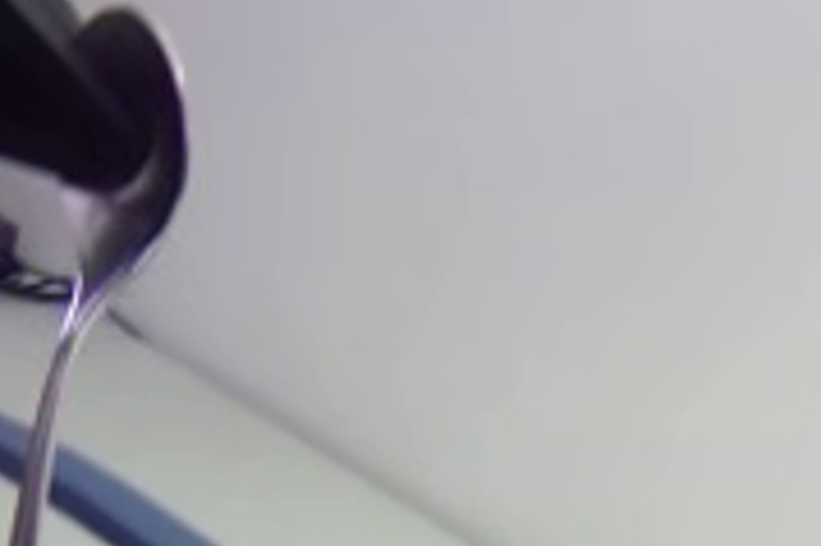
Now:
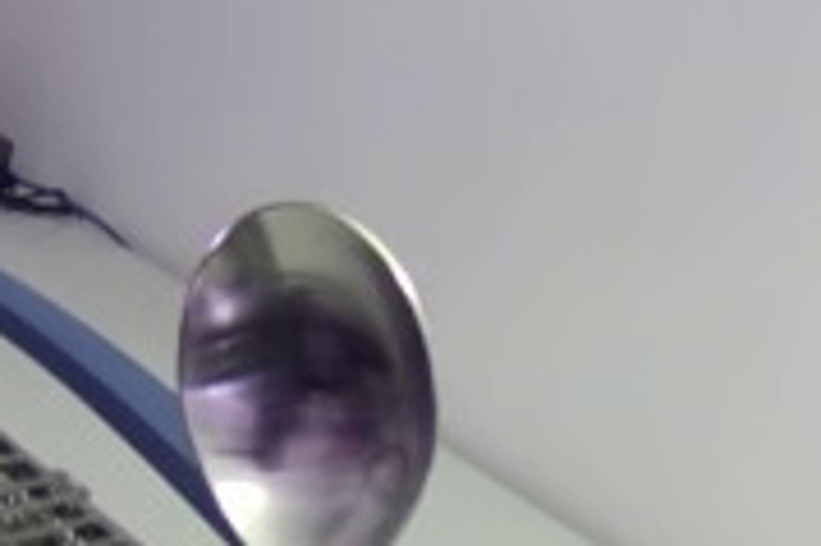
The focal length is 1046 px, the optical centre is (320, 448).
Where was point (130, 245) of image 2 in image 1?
[146, 337]
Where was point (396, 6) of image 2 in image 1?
[423, 96]
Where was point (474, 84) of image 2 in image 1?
[506, 179]
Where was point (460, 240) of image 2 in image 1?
[493, 340]
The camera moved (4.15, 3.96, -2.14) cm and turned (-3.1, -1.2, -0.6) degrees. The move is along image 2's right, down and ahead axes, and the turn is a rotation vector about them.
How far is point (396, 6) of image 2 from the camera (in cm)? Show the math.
Same point in image 1: (423, 96)
Lens distortion: too large to triangulate
Estimated depth: about 83.0 cm
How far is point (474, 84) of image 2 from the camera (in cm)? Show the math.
Same point in image 1: (506, 179)
Lens distortion: too large to triangulate
Estimated depth: about 79.6 cm
